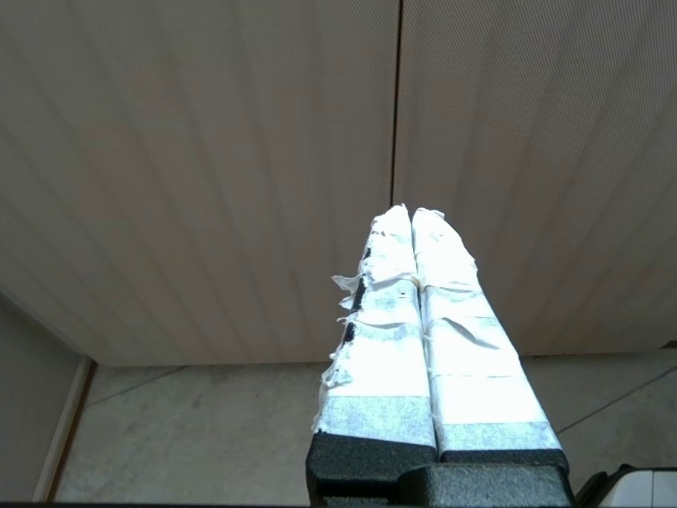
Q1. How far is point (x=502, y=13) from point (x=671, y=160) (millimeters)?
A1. 209 mm

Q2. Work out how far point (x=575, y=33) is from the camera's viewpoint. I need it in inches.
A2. 11.5 in

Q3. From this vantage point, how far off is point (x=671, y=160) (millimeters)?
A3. 378 mm

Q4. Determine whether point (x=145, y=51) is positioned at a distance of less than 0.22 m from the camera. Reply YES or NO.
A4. NO

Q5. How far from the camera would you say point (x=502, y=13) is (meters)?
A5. 0.283 m

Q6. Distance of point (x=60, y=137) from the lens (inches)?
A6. 14.6 in

